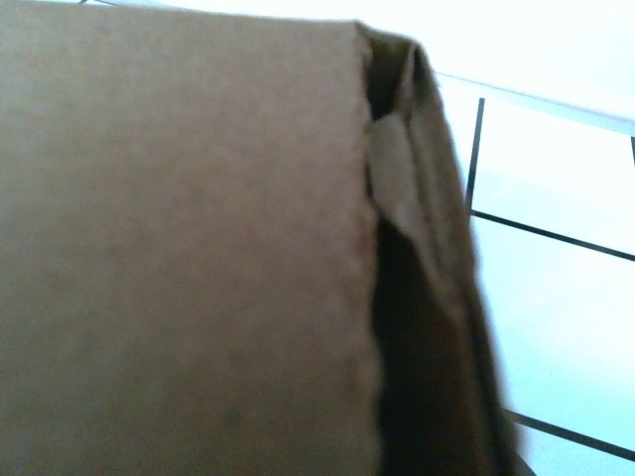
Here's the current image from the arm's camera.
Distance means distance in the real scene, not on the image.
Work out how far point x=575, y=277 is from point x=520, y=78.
~15.3 centimetres
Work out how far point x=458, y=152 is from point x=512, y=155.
~3.4 centimetres
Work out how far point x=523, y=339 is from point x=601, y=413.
~4.1 centimetres
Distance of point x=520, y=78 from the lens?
Somewhere near 27.3 centimetres.
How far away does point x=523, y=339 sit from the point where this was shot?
Approximately 18.1 centimetres.
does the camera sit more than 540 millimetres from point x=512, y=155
no
